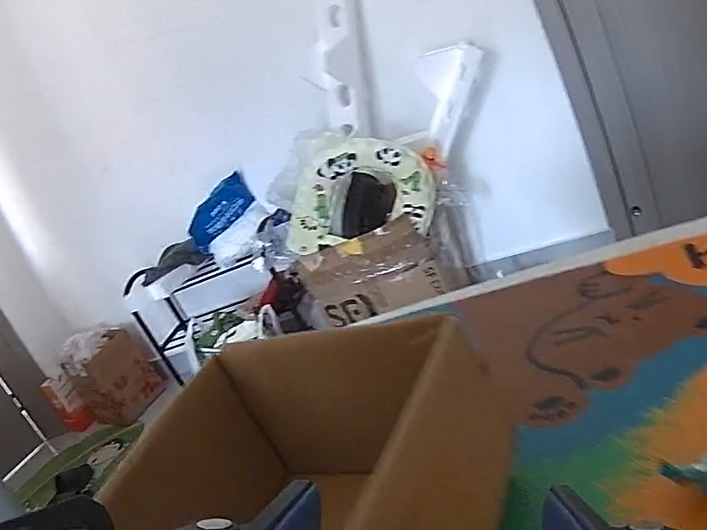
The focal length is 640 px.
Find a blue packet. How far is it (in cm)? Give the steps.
Position in the image: (229, 200)
Edge pixels: (192, 241), (245, 183)
Span in pixels = √((245 − 192)² + (241 − 183)²) = 79 px
Actual span ≈ 25.2 cm
Depth = focal length × actual span / span in pixels = 640 × 25.2 / 79 = 204.2 cm
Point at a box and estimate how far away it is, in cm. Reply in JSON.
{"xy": [109, 371], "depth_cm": 227.8}
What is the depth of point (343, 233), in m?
1.697
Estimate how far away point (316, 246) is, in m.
1.697
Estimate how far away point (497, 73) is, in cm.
169.8
